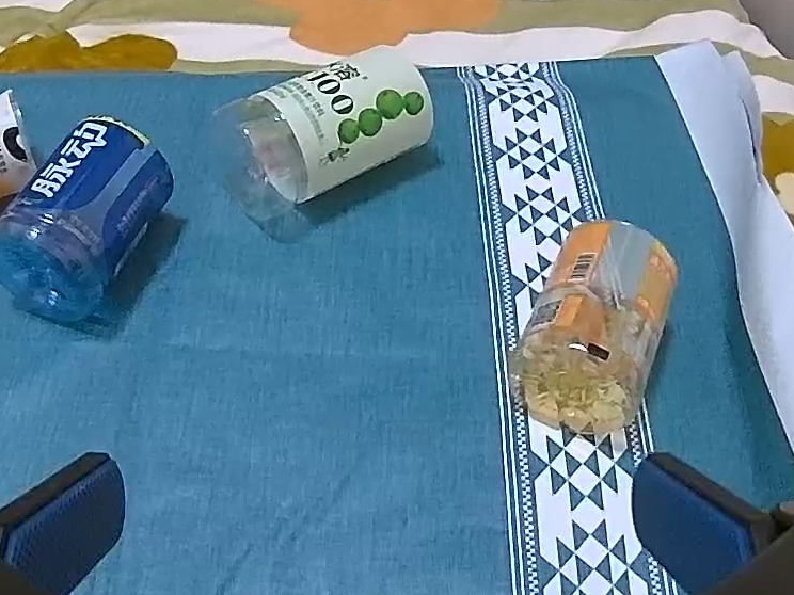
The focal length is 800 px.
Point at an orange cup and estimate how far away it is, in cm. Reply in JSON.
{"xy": [596, 327], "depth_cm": 31.1}
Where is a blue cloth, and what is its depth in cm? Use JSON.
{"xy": [307, 386], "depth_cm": 35.7}
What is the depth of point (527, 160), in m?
0.456
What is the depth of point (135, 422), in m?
0.342
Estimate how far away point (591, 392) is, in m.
0.319
